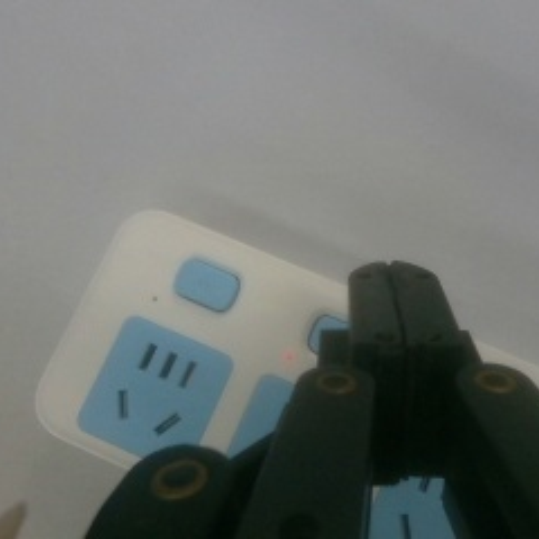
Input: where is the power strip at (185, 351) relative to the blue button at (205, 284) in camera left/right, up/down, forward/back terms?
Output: 0.005 meters left / 0.019 meters down / 0.003 meters back.
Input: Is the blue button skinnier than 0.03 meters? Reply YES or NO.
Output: YES.
